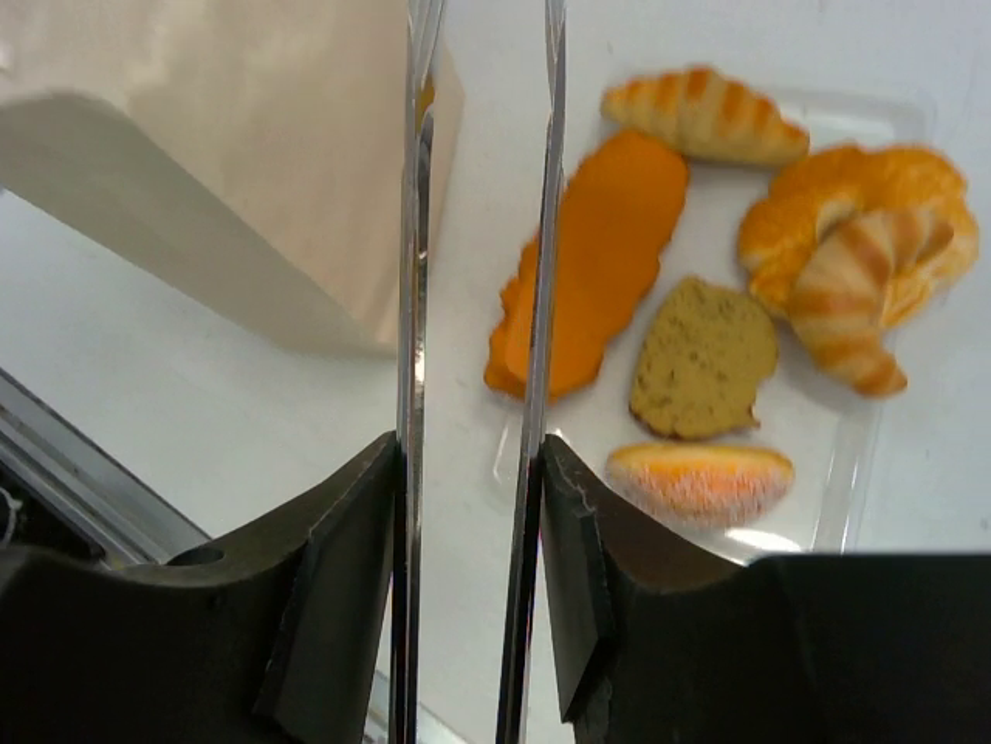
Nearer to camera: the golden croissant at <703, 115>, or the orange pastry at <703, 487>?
the orange pastry
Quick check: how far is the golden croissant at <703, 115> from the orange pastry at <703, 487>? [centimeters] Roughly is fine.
around 26 cm
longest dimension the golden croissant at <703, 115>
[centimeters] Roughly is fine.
around 14 cm
